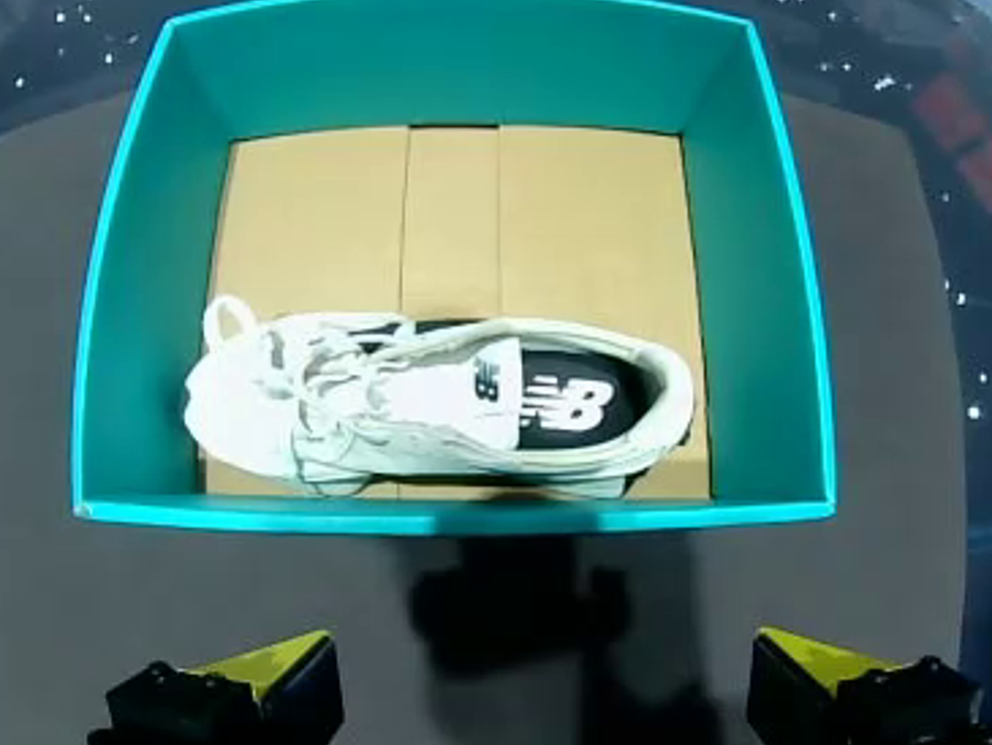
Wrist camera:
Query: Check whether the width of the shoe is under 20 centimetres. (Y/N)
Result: Y
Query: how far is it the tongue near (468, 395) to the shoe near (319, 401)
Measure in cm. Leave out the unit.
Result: 7.4
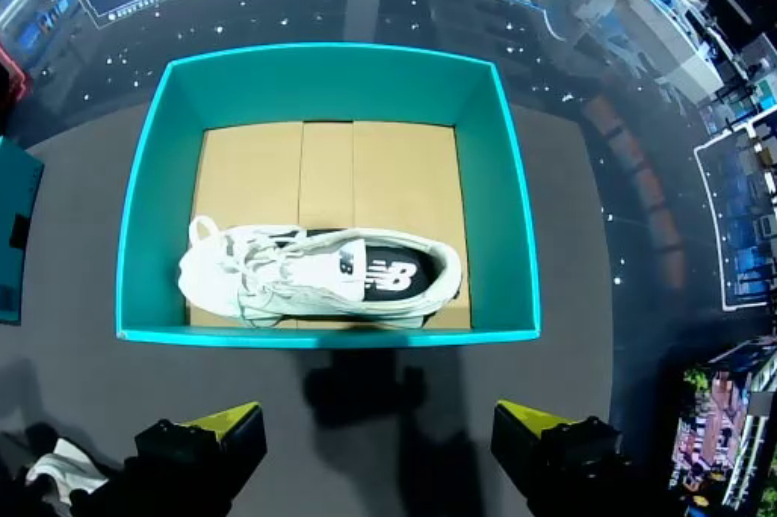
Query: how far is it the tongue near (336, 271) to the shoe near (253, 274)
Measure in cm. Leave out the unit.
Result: 7.4
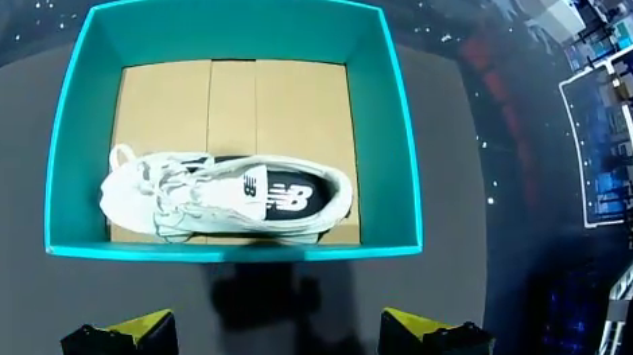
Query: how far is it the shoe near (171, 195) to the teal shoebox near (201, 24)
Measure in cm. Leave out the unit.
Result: 22.9
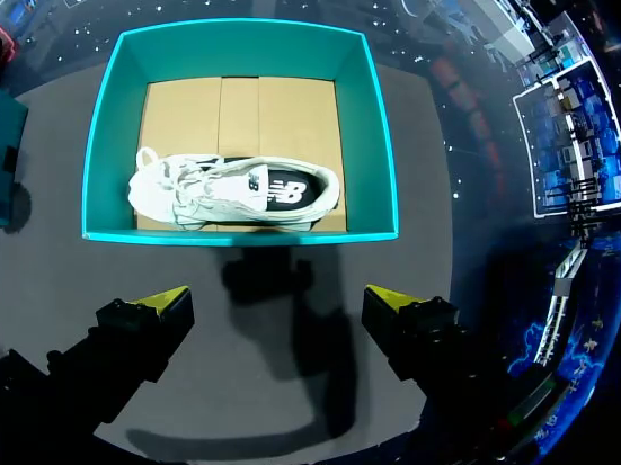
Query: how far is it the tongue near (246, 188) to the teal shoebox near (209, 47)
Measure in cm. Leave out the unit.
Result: 23.8
